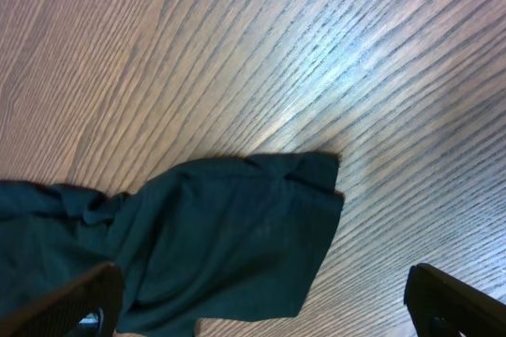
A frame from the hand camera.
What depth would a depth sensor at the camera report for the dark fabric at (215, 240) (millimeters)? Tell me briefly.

The camera is 235 millimeters from the dark fabric at (215, 240).

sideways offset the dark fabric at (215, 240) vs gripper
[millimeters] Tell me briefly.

38 millimeters to the left.

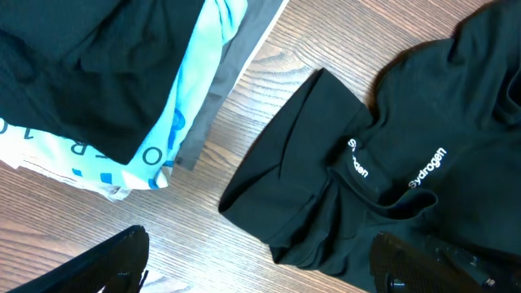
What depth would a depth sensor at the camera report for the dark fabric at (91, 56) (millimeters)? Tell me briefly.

The camera is 158 millimeters from the dark fabric at (91, 56).

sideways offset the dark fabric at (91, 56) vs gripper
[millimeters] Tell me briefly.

102 millimeters to the left.

